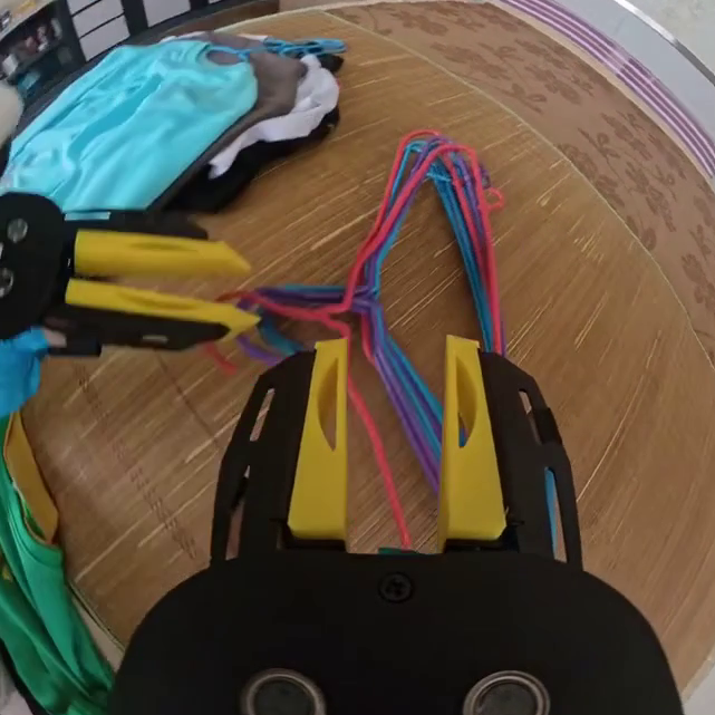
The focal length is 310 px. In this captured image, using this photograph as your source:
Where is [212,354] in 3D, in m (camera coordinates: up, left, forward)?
(0.003, 0.176, 0.359)

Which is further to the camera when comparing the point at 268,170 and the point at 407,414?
the point at 268,170

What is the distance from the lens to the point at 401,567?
4.9 cm

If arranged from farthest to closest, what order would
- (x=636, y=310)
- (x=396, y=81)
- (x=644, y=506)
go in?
(x=396, y=81), (x=636, y=310), (x=644, y=506)

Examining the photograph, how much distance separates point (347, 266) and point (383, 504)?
30.3 cm

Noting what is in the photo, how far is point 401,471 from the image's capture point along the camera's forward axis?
1.163 ft

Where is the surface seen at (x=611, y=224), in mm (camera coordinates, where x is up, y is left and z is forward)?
(297, -561, 507)

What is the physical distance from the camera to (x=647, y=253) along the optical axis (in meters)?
0.51

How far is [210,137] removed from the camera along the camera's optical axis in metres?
0.34

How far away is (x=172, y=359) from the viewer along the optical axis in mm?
352

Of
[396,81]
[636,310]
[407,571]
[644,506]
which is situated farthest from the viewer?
[396,81]

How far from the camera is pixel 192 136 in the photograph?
0.33 m

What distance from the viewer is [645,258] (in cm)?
50.1

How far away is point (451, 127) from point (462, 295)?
1.298ft

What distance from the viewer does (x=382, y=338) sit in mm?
321

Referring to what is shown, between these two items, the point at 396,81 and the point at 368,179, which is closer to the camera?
the point at 368,179

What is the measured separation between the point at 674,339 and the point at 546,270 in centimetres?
40.0

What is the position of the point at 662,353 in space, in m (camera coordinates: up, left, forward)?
(0.003, -0.622, 0.445)

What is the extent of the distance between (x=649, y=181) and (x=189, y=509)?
4.464 feet

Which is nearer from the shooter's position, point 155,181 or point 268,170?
point 155,181

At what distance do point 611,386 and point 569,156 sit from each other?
56.7 cm

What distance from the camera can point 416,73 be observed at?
0.56 m

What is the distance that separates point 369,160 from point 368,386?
1.225 feet
